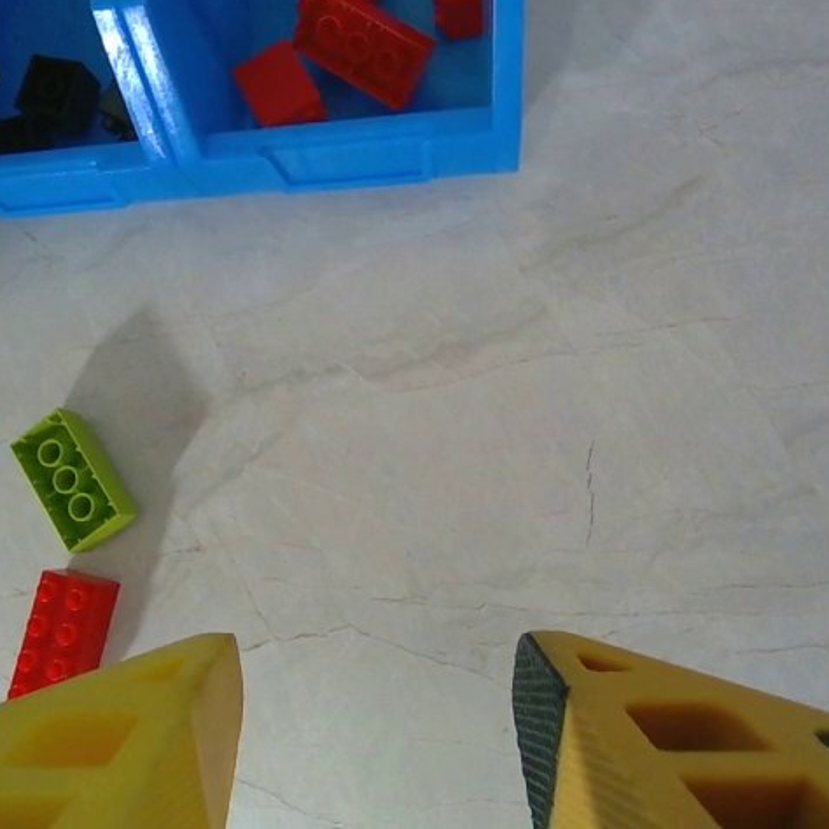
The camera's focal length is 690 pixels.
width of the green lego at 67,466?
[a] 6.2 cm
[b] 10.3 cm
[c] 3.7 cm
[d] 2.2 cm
[c]
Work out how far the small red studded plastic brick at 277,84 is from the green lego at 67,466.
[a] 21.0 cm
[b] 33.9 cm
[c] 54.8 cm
[a]
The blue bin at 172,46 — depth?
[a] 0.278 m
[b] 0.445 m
[a]
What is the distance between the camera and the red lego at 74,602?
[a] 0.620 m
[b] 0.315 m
[b]
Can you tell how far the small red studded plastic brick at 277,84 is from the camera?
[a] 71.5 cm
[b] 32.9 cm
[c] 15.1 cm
[b]
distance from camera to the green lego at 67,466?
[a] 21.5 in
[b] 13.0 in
[b]
